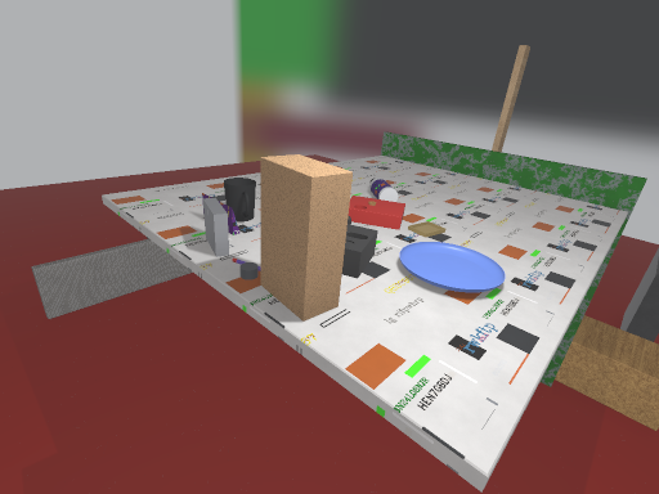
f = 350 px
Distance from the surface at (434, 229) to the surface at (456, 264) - 22.9 cm
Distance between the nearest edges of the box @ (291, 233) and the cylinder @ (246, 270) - 2.7 cm
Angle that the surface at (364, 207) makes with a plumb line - 82 degrees
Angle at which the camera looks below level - 25 degrees
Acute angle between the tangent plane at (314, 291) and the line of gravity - 0 degrees
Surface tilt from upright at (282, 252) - 0 degrees
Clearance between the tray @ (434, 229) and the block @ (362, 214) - 2.2 cm
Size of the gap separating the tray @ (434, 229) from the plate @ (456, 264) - 8.5 cm
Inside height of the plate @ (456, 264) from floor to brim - 1.9 cm
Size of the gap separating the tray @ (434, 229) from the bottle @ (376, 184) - 17.2 cm
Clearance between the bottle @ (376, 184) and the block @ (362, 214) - 5.4 cm
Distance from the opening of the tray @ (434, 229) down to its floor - 0.9 cm
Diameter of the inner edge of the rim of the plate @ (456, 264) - 22.6 cm
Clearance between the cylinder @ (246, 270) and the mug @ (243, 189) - 24.6 cm
